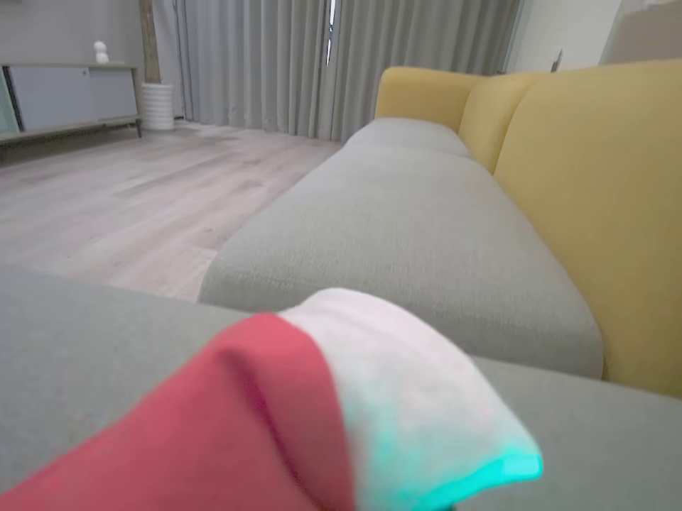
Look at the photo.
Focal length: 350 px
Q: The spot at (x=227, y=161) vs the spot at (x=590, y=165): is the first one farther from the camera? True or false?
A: true
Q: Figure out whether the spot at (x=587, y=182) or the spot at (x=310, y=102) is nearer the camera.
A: the spot at (x=587, y=182)
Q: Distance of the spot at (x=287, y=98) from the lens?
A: 3.45 metres
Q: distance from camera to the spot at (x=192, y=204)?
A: 1.60 metres
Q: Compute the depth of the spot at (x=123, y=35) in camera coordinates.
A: 2.80 metres
